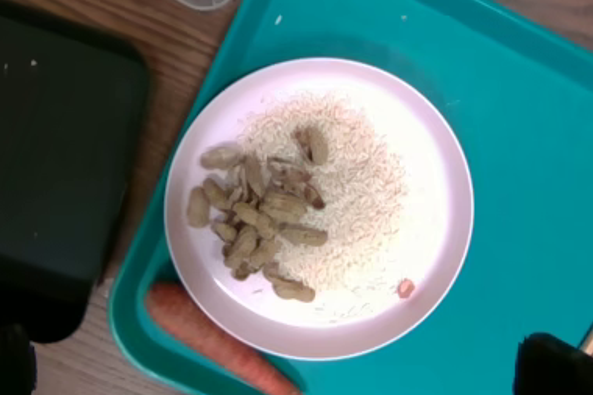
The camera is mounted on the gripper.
Q1. To centre the carrot in a zoomed-in view, which direction should the view window pan, left or right?
A) left
B) right
A1. A

Q2. Splitting the image down the middle, would the right piece hold less or more of the carrot than the left piece?
A) less
B) more
A2. A

